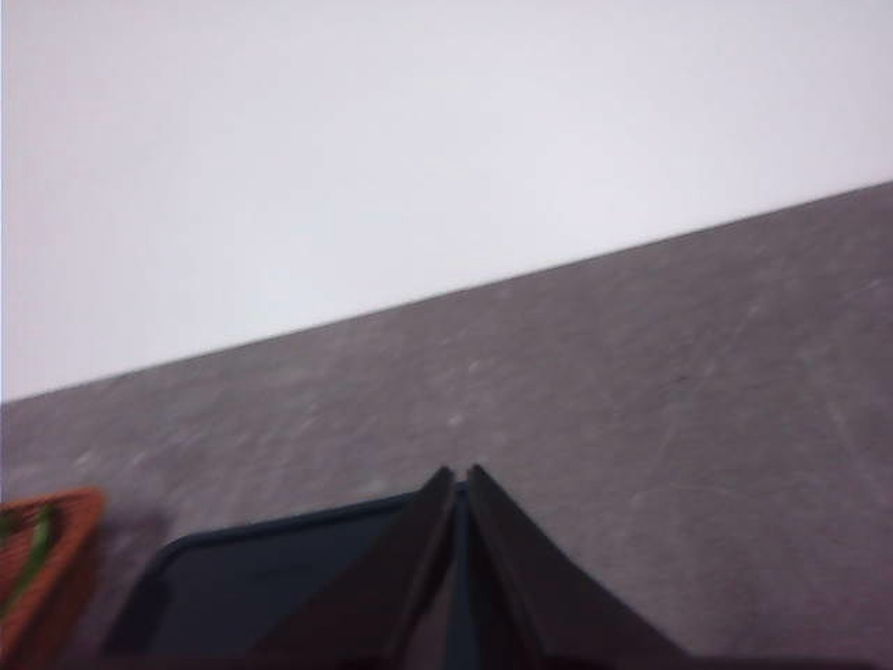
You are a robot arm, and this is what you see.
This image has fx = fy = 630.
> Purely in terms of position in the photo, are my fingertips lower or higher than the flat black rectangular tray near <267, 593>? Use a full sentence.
The fingertips are higher in the photo.
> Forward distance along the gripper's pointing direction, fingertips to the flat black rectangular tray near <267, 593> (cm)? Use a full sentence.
Depth-wise, along the approach, the flat black rectangular tray near <267, 593> lies in front of the fingers by 22.1 centimeters.
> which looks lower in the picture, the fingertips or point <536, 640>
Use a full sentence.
In the picture, point <536, 640> appears lower than the fingertips.
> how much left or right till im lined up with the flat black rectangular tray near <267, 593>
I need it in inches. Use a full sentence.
To be in line with the flat black rectangular tray near <267, 593>, the fingertips should slide 4.9 inches left.
